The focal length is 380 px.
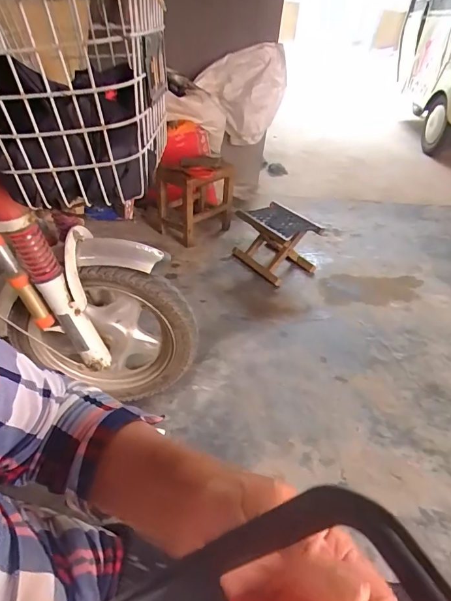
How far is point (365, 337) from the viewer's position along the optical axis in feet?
3.98

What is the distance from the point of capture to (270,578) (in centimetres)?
22.2

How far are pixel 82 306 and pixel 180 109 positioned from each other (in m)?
1.36

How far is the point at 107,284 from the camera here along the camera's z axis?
30.06 inches

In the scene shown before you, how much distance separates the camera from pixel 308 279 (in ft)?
4.87

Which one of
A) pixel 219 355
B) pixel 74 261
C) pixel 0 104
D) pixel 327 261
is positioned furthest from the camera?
pixel 327 261

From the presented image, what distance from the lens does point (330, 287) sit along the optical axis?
142.7 cm

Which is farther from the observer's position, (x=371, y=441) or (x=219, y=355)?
(x=219, y=355)

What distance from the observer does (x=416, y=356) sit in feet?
3.80

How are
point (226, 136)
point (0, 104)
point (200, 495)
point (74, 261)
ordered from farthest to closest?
point (226, 136) > point (74, 261) > point (0, 104) > point (200, 495)

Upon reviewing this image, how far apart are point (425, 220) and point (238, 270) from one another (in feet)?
3.62

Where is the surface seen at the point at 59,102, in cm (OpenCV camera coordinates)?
(-19.8, -23.6, 45.6)

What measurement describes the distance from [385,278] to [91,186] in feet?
4.14

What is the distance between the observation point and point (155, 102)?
56.7 centimetres

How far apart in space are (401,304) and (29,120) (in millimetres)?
1272

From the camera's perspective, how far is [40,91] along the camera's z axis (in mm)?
452

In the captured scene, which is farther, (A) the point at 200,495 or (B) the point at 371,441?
(B) the point at 371,441

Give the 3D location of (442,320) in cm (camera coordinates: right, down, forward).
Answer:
(73.2, 6.8, 128.8)

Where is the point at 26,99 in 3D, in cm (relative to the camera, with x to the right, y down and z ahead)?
(-23.4, -23.7, 45.0)

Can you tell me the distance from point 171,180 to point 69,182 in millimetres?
1040

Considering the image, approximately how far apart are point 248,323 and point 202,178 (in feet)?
2.06

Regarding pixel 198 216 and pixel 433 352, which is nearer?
pixel 433 352

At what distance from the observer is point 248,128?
2.01 meters
